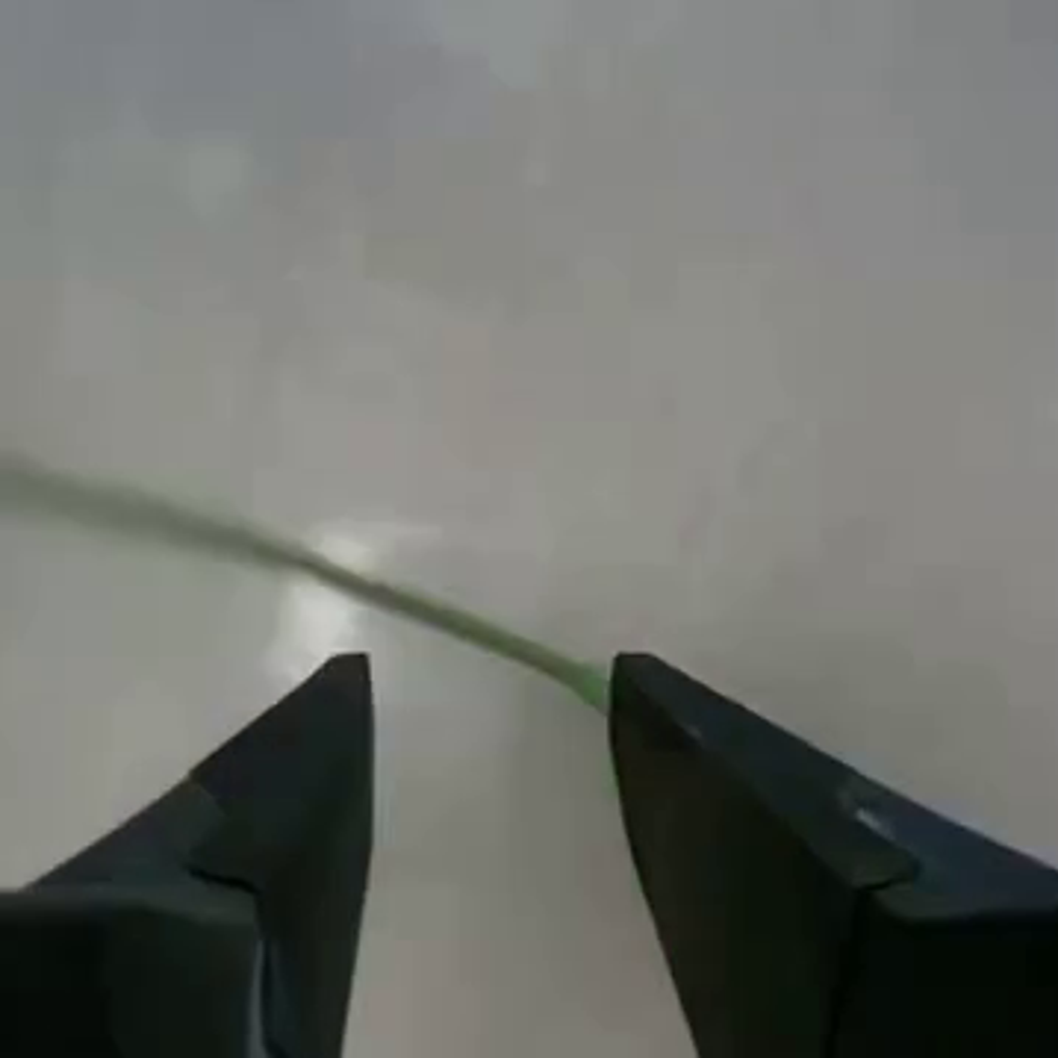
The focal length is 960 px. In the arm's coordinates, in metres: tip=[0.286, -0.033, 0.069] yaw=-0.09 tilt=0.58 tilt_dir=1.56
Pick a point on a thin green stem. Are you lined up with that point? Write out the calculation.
Thin green stem: pixel (425, 611)
Spot straight below the gripper: (480, 724)
Gap right in the image ≈ -0.010 m
Gap up in the image ≈ 0.022 m
Image right, in the arm's axes = (cos(yaw), sin(yaw)) = (cos(-0.09), sin(-0.09)) = (0.996, -0.090)
Image up, in the arm's axes = (-sin(yaw), cos(yaw)) = (0.090, 0.996)
Move = gap right × image right + gap up × image up = -0.010 × (0.996, -0.090) + 0.022 × (0.090, 0.996) = (-0.008, 0.023) m
New position = tip + move = (0.286, -0.033) + (-0.008, 0.023) = (0.278, -0.010) m
Distance to move = √((-0.008)² + 0.023²) = 0.024 m
Lined up (within 0.02 m)? 0.024 ≥ 0.02, so no
